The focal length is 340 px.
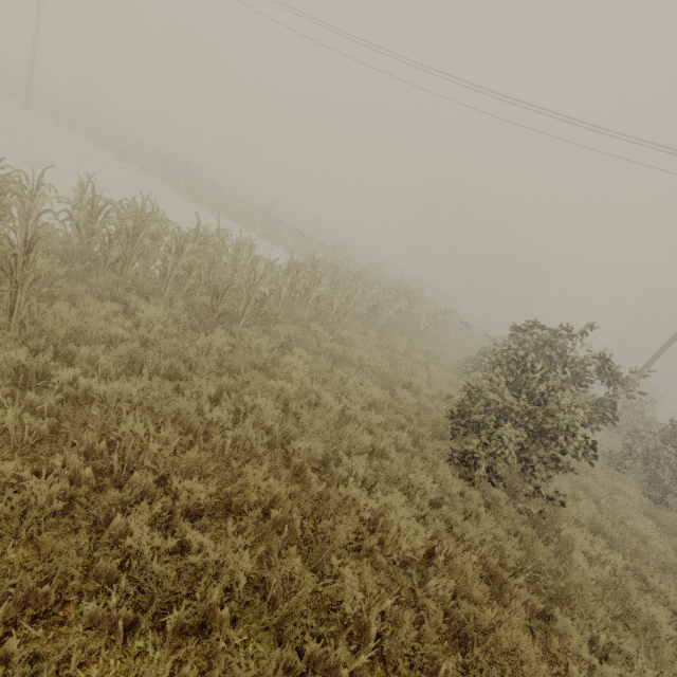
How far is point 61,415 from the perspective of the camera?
3.81 metres

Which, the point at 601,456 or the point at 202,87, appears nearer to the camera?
the point at 601,456

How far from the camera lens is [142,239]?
6469 mm

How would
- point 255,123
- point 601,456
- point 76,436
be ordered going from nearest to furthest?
point 76,436, point 601,456, point 255,123

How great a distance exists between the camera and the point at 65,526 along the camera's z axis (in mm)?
3029

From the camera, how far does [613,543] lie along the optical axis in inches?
271

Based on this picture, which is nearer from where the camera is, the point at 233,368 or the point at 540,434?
the point at 233,368

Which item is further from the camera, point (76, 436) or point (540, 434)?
point (540, 434)

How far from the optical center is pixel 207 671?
266cm

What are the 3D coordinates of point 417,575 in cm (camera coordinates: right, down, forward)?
(102, 308, 439)

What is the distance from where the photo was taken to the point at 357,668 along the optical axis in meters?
2.94

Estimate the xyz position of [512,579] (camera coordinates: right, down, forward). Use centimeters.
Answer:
(237, 328, 462)

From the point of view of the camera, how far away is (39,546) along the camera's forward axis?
9.33 feet

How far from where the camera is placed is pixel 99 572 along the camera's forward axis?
2.77m

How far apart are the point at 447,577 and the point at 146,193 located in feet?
77.7

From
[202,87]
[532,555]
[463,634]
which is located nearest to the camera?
[463,634]

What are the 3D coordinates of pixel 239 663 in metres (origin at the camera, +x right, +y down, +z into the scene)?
(-0.81, 2.68, 2.79)

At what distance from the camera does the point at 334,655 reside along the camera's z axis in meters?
2.99

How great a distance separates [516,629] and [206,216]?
24.7m

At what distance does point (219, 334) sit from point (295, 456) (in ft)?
9.94
